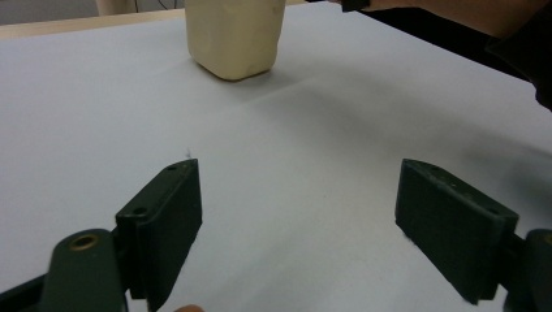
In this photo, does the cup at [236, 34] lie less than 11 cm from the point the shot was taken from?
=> nope
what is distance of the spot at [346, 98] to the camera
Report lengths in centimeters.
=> 32.5
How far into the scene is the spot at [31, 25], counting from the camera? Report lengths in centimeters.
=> 37.1
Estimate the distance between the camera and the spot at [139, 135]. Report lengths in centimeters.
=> 22.7
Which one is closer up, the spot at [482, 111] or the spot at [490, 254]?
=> spot at [490, 254]
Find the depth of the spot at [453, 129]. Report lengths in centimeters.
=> 31.3
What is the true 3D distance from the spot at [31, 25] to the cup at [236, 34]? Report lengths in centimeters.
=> 30.9
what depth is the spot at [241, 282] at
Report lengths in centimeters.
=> 15.5
